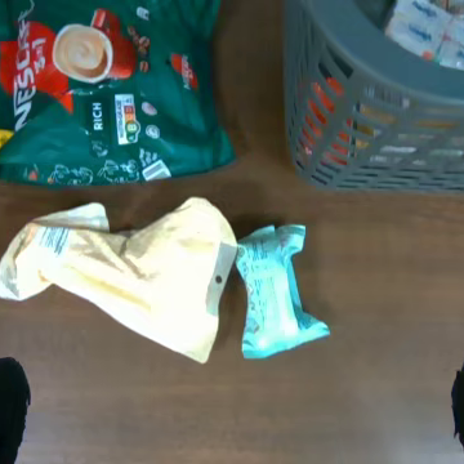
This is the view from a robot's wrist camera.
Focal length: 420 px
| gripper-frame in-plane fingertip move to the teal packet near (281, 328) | 2.3 centimeters to the right, 17.0 centimeters down |
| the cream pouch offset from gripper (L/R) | 9.7 centimeters to the left |
